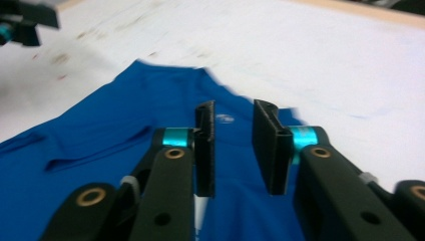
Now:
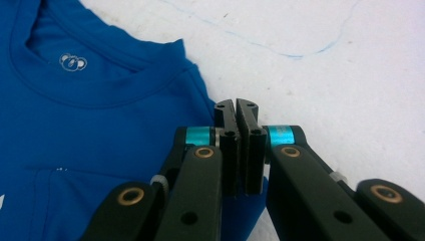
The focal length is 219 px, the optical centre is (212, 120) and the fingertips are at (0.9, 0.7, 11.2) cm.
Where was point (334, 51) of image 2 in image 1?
[387, 116]
